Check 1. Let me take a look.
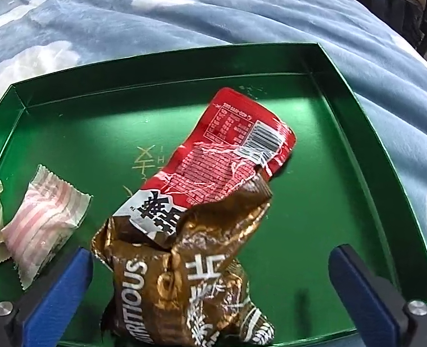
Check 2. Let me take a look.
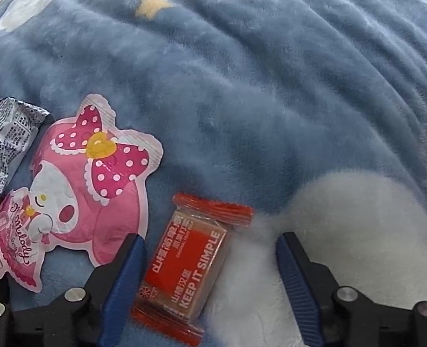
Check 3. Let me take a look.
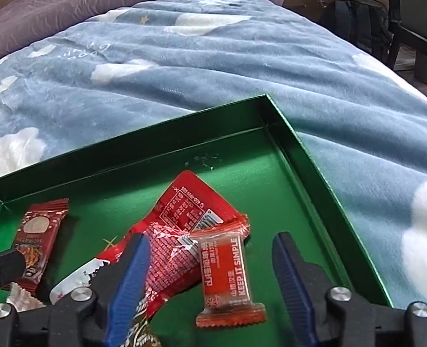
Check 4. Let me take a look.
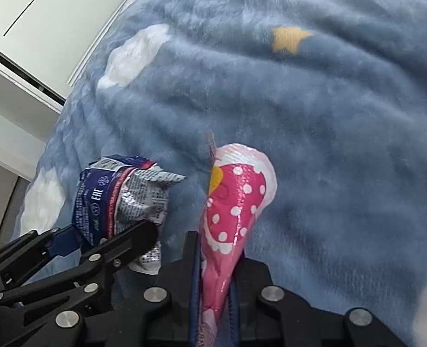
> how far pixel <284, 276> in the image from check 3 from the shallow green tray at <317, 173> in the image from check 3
8.5 cm
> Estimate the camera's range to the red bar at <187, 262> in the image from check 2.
10.5 cm
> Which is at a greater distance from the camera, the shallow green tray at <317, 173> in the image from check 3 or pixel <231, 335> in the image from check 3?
the shallow green tray at <317, 173> in the image from check 3
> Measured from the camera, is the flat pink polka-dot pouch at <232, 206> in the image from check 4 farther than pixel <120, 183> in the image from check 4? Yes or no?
no
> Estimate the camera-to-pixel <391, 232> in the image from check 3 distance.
15.4 cm
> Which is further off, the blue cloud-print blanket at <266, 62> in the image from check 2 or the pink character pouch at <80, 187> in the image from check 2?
the blue cloud-print blanket
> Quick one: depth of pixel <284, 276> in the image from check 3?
10.1 cm
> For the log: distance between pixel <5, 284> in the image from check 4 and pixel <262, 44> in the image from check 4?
24.6 cm
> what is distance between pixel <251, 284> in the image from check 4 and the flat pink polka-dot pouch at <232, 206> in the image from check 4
2.9 cm
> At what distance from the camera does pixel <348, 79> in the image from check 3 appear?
28.1 cm
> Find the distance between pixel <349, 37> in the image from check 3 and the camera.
110.8 cm
